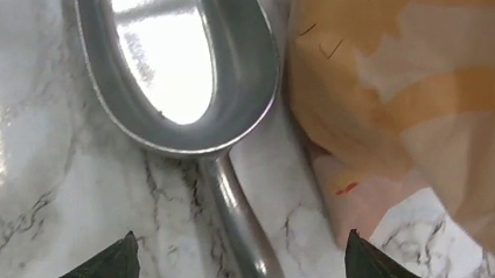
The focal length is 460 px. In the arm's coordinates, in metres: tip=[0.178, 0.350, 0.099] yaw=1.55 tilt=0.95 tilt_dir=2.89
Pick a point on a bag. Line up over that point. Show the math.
Bag: pixel (460, 54)
Where the gripper would land: (195, 236)
Error right in the picture ≈ 0.057 m
Error up in the picture ≈ 0.059 m
Picture right, in the arm's axes = (cos(yaw), sin(yaw)) = (cos(1.55), sin(1.55)) = (0.021, 1.000)
Picture up, in the arm's axes = (-sin(yaw), cos(yaw)) = (-1.000, 0.021)
Move = error right · picture right + error up · picture up = 0.057 · (0.021, 1.000) + 0.059 · (-1.000, 0.021) = (-0.058, 0.058) m
Goal = tip + move = (0.178, 0.350) + (-0.058, 0.058) = (0.120, 0.408) m
Distance to move = √((-0.058)² + 0.058²) = 0.082 m
Already lined up (within 0.02 m)? 0.082 ≥ 0.02, so no
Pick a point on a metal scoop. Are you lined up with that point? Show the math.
Metal scoop: pixel (182, 58)
Where the gripper would land: (195, 236)
Error right in the picture ≈ -0.007 m
Error up in the picture ≈ 0.090 m
Picture right, in the arm's axes = (cos(yaw), sin(yaw)) = (cos(1.55), sin(1.55)) = (0.021, 1.000)
Picture up, in the arm's axes = (-sin(yaw), cos(yaw)) = (-1.000, 0.021)
Move = error right · picture right + error up · picture up = -0.007 · (0.021, 1.000) + 0.090 · (-1.000, 0.021) = (-0.090, -0.005) m
Goal = tip + move = (0.178, 0.350) + (-0.090, -0.005) = (0.088, 0.345) m
Distance to move = √((-0.090)² + (-0.005)²) = 0.090 m
Lined up (within 0.02 m)? 0.090 ≥ 0.02, so no
